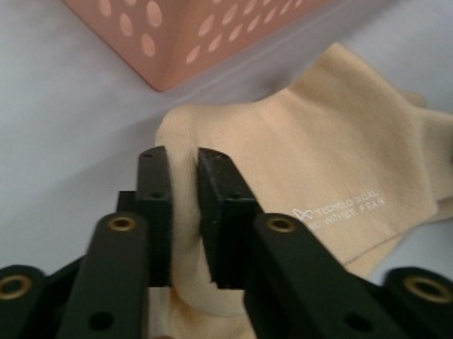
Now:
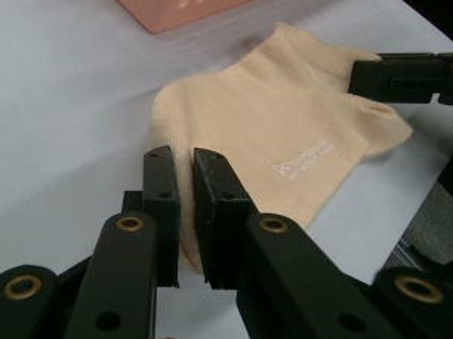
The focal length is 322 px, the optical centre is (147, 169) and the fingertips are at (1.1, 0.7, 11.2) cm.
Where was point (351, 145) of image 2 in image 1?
[412, 205]
